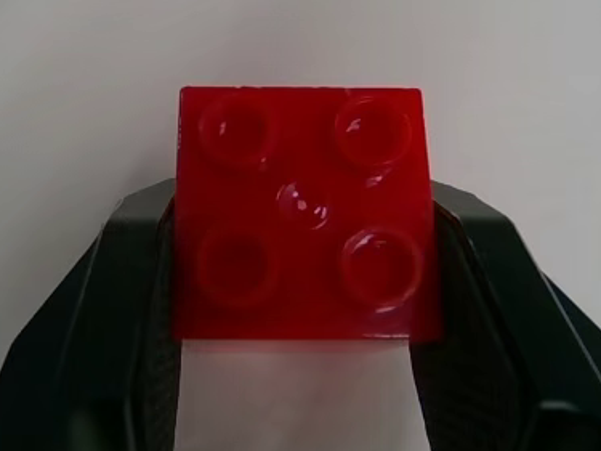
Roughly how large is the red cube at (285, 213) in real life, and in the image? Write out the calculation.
Actual span ≈ 3.1 cm
Opposite edges: (175, 213), (431, 213)
Span in pixels = 431 − 175 = 256 px
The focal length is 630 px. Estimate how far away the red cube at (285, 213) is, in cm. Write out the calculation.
Depth = focal length × actual span ÷ span in pixels = 630 × 3.1 ÷ 256 = 7.6 cm
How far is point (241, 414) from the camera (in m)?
0.090
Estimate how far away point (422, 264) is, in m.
0.074
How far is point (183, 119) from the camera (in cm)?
8.1
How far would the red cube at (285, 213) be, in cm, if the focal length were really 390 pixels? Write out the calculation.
Depth = focal length × actual span ÷ span in pixels = 390 × 3.1 ÷ 256 = 4.7 cm
